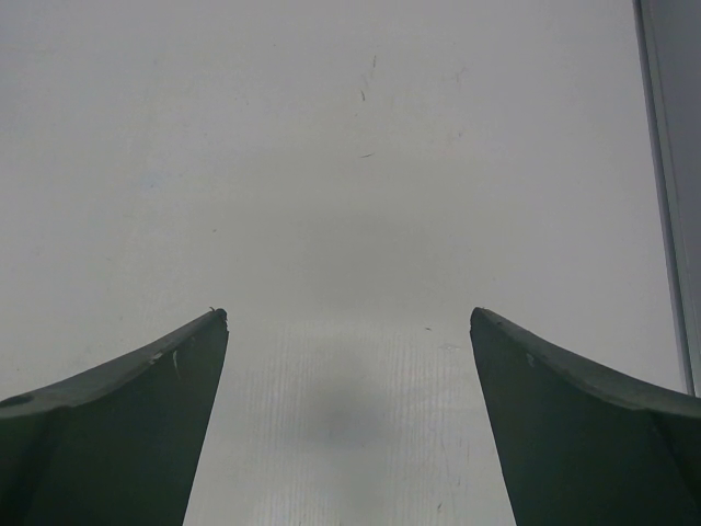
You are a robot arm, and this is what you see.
- the spot at (x=276, y=25) behind the spot at (x=297, y=401) (depth) (centimetres): 9.5
- the spot at (x=528, y=279) camera range (centimetres): 38.4
- distance from camera to the rail at (x=668, y=164) (centimetres): 44.1
- the spot at (x=472, y=151) range from camera (centimetres): 41.6
- the spot at (x=62, y=132) depth value (centimetres): 41.2
- Distance (the spot at (x=472, y=151), the rail at (x=668, y=164)) (centimetres): 21.4
